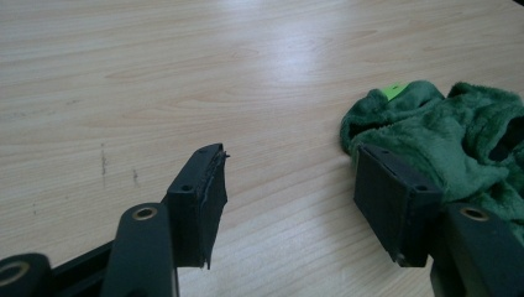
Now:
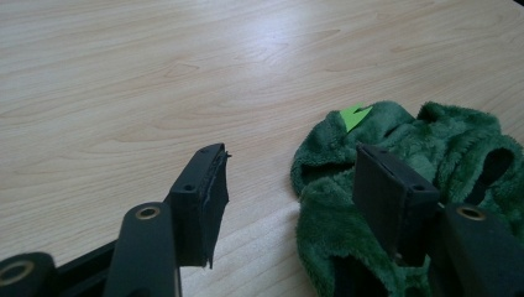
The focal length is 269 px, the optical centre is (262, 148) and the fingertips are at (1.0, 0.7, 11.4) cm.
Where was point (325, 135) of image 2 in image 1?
[369, 104]
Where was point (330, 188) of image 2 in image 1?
[377, 135]
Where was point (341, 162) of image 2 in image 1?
[384, 122]
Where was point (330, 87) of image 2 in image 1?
[370, 74]
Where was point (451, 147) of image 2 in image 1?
[478, 114]
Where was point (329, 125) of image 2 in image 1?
[372, 97]
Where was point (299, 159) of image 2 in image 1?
[348, 119]
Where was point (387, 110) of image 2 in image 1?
[422, 86]
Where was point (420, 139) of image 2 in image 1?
[452, 105]
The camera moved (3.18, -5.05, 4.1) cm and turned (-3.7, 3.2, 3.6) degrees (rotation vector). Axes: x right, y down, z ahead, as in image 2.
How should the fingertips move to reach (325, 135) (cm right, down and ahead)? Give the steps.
In image 1: (369, 104)
Lens distortion: small
Without the rotation = (369, 104) rotated by (3.7, -3.2, -3.6) degrees = (350, 81)
Parallax in y = 81 - 135 = -54 px
Pixels from centre = 81 - 148 = -67 px
Depth = (focal length · move down - pixels from centre · move ahead) / parallax = (269 · (-5.05) - (-67) · 4.1) / (-54) = (-1358.45 - (-274.7)) / (-54) = -1083.75 / (-54) = 20.1 cm
Right of the camera = (x - centre x) · depth / focal length = (325 - 262) · 20.1 / 269 = 4.7 cm
Down from the camera = (y - centre y) · depth / focal length = (135 - 148) · 20.1 / 269 = -1.0 cm
From the fingertips = (right, down, depth) - fingertips = (4.7, -1.0, 20.1) - (1.0, 0.7, 11.4) = (3.7, -1.7, 8.7) cm
If I closed now, would that point be between the fingertips? no
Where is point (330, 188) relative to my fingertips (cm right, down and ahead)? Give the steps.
In image 1: (377, 135)
Lens distortion: small
Without the rotation = (377, 135) rotated by (3.7, -3.2, -3.6) degrees = (359, 111)
Parallax in y = 111 - 188 = -77 px
Pixels from centre = 111 - 148 = -37 px
Depth = (focal length · move down - pixels from centre · move ahead) / parallax = (269 · (-5.05) - (-37) · 4.1) / (-77) = (-1358.45 - (-151.7)) / (-77) = -1206.75 / (-77) = 15.7 cm
Right of the camera = (x - centre x) · depth / focal length = (330 - 262) · 15.7 / 269 = 4.0 cm
Down from the camera = (y - centre y) · depth / focal length = (188 - 148) · 15.7 / 269 = 2.3 cm
From the fingertips = (right, down, depth) - fingertips = (4.0, 2.3, 15.7) - (1.0, 0.7, 11.4) = (3.0, 1.6, 4.3) cm
If I closed now, would that point be between the fingertips? no
